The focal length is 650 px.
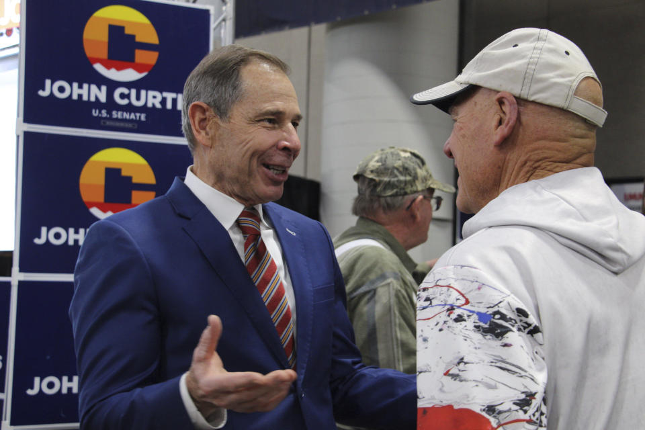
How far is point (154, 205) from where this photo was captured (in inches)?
64.8

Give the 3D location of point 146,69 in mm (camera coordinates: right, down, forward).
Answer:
(-797, -660, 2961)

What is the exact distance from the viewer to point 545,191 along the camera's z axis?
1196mm

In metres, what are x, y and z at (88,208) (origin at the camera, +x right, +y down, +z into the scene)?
(-1.02, -0.03, 2.84)

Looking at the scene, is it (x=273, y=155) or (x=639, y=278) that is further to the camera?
(x=273, y=155)

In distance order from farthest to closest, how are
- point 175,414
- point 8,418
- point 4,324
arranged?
point 4,324 → point 8,418 → point 175,414

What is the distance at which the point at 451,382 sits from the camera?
41.3 inches

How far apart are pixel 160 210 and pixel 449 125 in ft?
18.4

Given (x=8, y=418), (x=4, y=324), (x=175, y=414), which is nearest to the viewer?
(x=175, y=414)

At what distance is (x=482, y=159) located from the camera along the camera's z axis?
133 centimetres

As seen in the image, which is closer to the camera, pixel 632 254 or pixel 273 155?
pixel 632 254

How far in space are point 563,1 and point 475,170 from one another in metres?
7.14

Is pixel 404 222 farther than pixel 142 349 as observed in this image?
Yes

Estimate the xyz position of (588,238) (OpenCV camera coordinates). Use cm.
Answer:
(45, 4, 111)

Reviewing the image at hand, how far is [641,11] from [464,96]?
680 cm

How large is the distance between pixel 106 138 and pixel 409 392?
182 cm

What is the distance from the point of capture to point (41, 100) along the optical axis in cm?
279

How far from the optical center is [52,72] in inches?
111

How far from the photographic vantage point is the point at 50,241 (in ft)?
9.15

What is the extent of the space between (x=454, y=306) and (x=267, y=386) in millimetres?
384

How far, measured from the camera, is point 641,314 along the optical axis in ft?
3.72

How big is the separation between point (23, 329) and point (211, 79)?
161cm

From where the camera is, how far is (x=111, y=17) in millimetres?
2896
